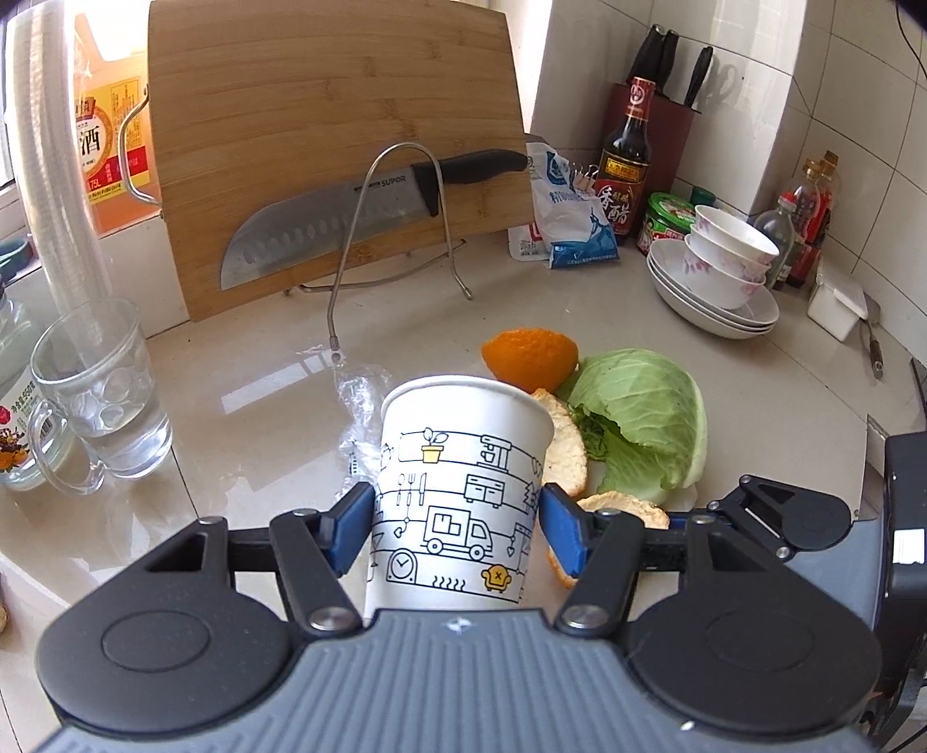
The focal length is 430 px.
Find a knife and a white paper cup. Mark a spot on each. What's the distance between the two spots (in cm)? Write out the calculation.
Knife: pixel (307, 226), depth ≈ 28.2 cm
White paper cup: pixel (464, 443), depth ≈ 13.4 cm
Gap in the image plane ≈ 17.4 cm
Depth gap = 28.2 - 13.4 = 14.8 cm
Total distance = √(gap in the image plane² + depth gap²) = √(17.4² + 14.8²) = 22.8 cm
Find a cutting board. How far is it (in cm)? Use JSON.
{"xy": [275, 100], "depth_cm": 23.7}
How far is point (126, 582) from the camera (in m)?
0.06
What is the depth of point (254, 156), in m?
0.24
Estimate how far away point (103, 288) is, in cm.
21.6
